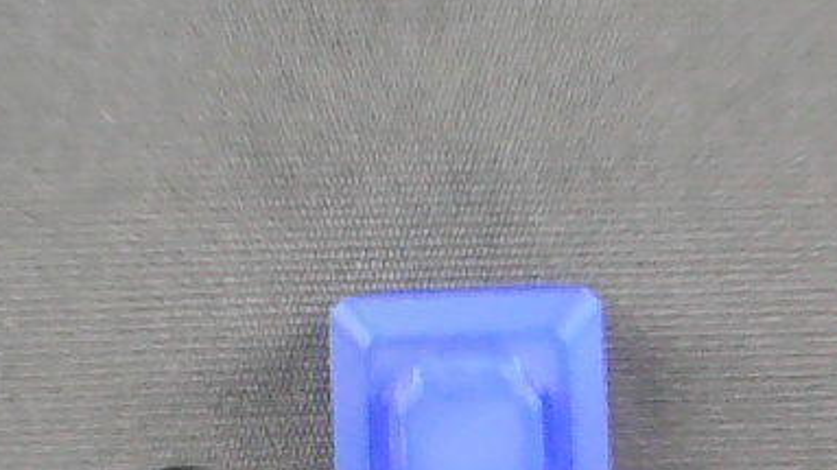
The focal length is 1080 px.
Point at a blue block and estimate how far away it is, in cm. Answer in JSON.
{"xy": [473, 414], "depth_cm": 16.8}
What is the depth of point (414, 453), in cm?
16.8
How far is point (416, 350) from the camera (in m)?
0.171
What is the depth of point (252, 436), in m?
0.247
